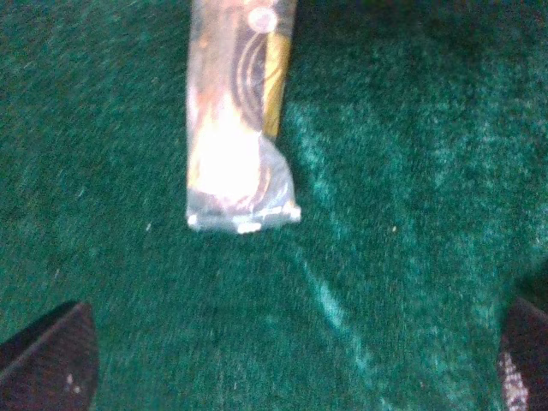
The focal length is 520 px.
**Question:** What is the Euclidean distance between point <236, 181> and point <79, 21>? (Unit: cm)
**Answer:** The straight-line distance between point <236, 181> and point <79, 21> is 11.0 cm.

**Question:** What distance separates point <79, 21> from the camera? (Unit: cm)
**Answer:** The distance between the lens and point <79, 21> is 25.6 cm.

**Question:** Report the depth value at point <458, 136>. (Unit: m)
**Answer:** From the viewpoint of this photo, point <458, 136> is 0.260 m away.

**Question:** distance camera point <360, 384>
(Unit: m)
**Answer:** Measured from the camera, point <360, 384> is 0.273 m away.

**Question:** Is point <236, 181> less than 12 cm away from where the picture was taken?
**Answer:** No.

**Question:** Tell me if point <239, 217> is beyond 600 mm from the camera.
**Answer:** No.

